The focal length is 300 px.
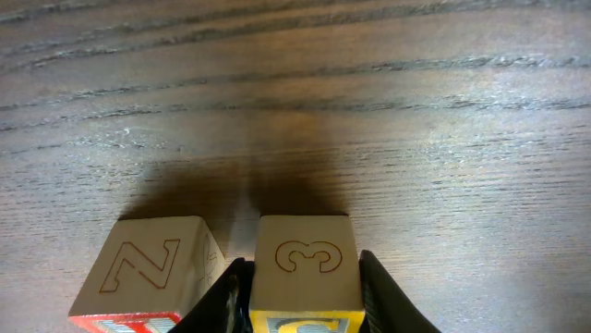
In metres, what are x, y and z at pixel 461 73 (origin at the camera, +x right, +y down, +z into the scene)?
(0.035, -0.020, 0.062)

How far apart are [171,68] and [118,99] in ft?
0.052

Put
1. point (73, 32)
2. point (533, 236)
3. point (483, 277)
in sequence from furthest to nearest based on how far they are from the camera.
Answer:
point (483, 277), point (533, 236), point (73, 32)

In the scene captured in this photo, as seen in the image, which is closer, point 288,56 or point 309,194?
point 288,56

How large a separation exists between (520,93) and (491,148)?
0.016m

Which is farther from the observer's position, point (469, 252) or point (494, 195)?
point (469, 252)

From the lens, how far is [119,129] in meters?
0.073

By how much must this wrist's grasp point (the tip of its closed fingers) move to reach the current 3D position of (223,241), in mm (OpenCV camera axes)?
(-25, -7, 12)

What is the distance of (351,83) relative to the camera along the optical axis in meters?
0.064

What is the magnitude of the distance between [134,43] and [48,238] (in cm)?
8.9

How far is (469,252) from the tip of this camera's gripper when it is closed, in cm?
6.8

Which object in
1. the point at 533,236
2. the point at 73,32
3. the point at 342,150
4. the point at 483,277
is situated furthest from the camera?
the point at 483,277

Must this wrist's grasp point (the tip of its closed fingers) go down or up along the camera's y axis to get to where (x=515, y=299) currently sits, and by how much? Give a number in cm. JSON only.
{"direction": "down", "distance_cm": 3.0}

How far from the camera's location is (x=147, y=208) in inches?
3.70

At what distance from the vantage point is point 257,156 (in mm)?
79

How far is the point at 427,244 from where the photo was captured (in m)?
0.108

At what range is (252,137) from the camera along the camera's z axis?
74 millimetres

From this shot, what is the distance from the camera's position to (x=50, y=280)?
5.08 inches

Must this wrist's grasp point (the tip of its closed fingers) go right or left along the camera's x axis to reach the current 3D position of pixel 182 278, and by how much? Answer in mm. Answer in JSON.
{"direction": "left", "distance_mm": 31}

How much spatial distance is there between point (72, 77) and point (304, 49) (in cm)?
5.0

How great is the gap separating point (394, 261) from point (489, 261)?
0.038 meters

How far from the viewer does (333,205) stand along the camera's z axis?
93mm

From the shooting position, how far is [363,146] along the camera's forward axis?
76 millimetres

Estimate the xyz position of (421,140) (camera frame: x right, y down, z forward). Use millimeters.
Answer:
(31, -7, 75)

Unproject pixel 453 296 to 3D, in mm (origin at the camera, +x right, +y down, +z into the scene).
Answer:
(74, 61, 140)
